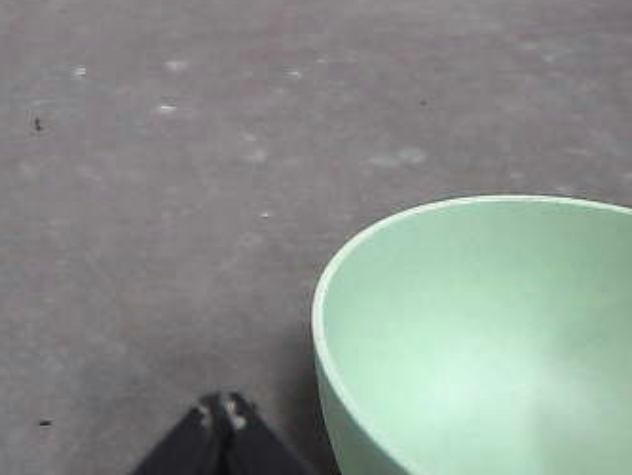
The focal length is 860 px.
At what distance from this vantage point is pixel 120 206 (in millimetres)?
424

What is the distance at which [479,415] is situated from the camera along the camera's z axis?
30.0 centimetres

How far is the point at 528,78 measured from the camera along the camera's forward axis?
600mm

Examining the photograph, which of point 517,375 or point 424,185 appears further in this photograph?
point 424,185

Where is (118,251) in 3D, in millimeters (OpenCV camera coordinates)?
(-90, 7, 388)

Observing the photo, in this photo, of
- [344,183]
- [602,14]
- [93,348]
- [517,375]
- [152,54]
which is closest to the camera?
[517,375]

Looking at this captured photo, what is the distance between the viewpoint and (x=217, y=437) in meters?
0.112

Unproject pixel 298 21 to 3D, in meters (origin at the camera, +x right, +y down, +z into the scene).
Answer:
(-0.014, -0.170, 0.683)

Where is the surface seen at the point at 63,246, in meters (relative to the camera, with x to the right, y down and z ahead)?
(-0.117, 0.004, 0.389)

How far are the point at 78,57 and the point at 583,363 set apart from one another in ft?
1.389

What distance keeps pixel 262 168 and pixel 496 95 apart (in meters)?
0.183

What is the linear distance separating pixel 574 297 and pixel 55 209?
24.5cm

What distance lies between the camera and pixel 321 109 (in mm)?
542

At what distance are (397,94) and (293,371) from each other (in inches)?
11.21

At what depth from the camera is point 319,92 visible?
56.3 centimetres

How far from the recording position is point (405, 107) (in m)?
0.548

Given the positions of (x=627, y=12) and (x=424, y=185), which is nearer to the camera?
(x=424, y=185)

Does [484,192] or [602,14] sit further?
[602,14]

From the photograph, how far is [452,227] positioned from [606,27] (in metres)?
0.471

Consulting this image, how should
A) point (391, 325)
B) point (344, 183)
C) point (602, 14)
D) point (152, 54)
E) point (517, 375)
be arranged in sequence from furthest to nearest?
1. point (602, 14)
2. point (152, 54)
3. point (344, 183)
4. point (517, 375)
5. point (391, 325)

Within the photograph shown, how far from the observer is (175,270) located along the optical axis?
1.240ft

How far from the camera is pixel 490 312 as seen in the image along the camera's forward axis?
30.4cm

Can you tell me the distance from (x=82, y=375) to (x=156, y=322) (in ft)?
0.137
